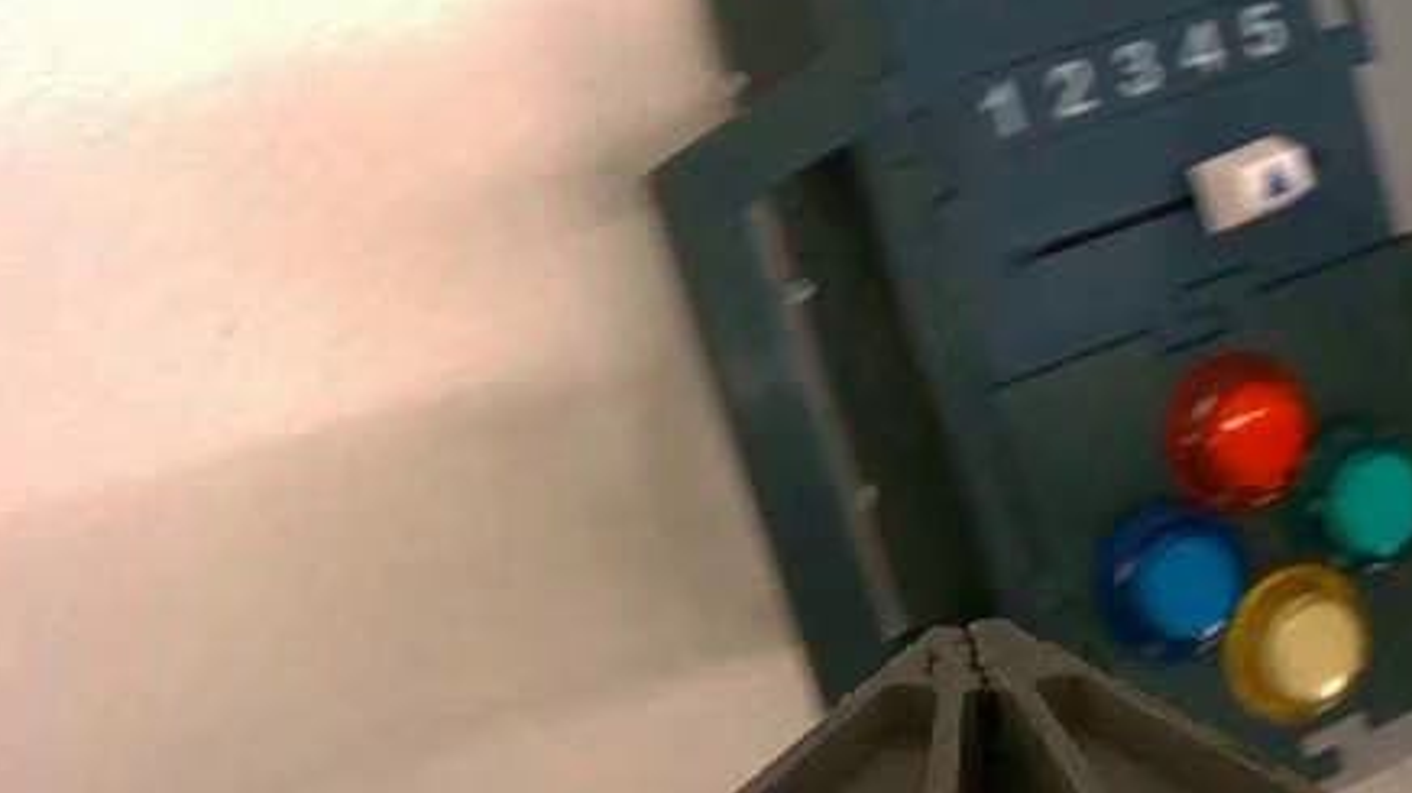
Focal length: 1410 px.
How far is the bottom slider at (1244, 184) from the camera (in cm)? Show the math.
Real size ≈ 2.3 cm
Edge pixels: (1197, 204), (1311, 158)
Apparent size = √((1311 - 1197)² + (204 - 158)²) = 123 px
Depth = focal length × real size / apparent size = 1410 × 2.3 / 123 = 26.4 cm
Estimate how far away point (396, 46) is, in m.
0.31
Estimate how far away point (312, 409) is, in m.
0.31
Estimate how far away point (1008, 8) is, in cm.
26.3
